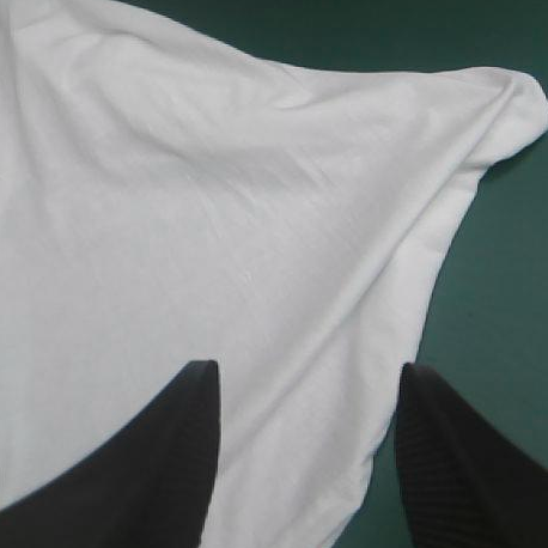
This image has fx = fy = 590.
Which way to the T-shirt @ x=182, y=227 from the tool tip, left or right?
left
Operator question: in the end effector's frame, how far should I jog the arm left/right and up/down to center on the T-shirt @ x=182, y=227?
3.4 in to the left and 2.4 in down
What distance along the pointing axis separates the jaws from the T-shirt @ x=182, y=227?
11.4 in
